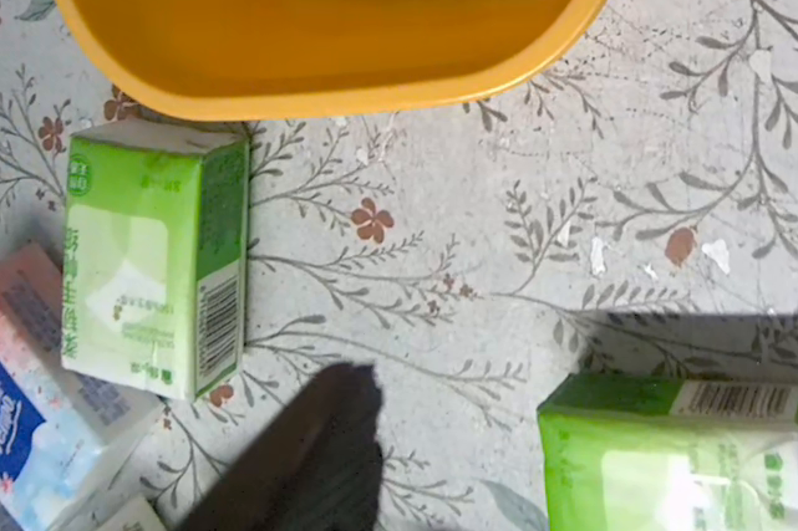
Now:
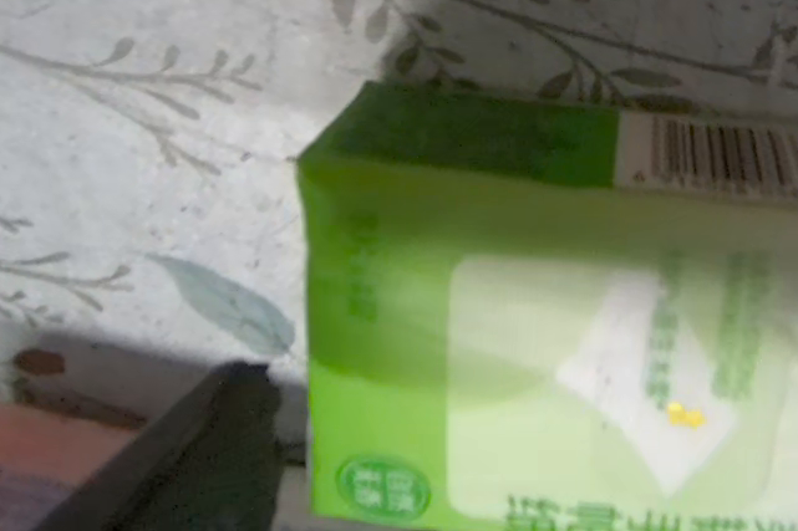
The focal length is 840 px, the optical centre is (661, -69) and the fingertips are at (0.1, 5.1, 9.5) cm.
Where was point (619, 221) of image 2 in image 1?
[673, 432]
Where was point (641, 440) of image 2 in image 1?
out of view
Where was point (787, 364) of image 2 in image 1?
[758, 508]
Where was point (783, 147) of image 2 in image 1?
[759, 394]
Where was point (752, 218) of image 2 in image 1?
[733, 428]
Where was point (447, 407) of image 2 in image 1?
out of view
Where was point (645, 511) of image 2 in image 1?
out of view
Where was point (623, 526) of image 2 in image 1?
out of view
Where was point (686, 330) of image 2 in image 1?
[707, 488]
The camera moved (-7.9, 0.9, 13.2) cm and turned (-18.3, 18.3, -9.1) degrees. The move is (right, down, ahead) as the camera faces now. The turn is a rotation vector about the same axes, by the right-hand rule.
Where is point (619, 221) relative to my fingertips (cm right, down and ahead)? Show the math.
Same point in image 1: (673, 432)
Lens distortion: small
Without the rotation = (673, 432) rotated by (18.3, -18.3, 9.1) degrees = (356, 110)
Parallax in x = 356 - 619 = -263 px
Pixels from centre = 356 - 661 = -305 px
Depth = (focal length * move right - pixels from centre * move ahead) / parallax = (840 * (-7.9) - (-305) * 13.2) / (-263) = (-6636 - (-4026)) / (-263) = -2610 / (-263) = 9.9 cm
Right of the camera ~ -0.5 cm
Down from the camera ~ 3.2 cm
From the fingertips = (right, down, depth) - fingertips = (-0.5, 3.2, 9.9) - (0.1, 5.1, 9.5) = (-0.6, -1.9, 0.4) cm
If I closed now, would that point be between the fingertips? maybe
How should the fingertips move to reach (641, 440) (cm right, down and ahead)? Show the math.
Same point in image 1: out of view, so can't triangulate
Depth by eye ~ 10.6 cm
Right of the camera ~ -0.2 cm
Down from the camera ~ 6.0 cm
From the fingertips = (right, down, depth) - fingertips = (-0.2, 6.0, 10.6) - (0.1, 5.1, 9.5) = (-0.3, 0.9, 1.1) cm
If I closed now, would that point be between the fingertips? maybe
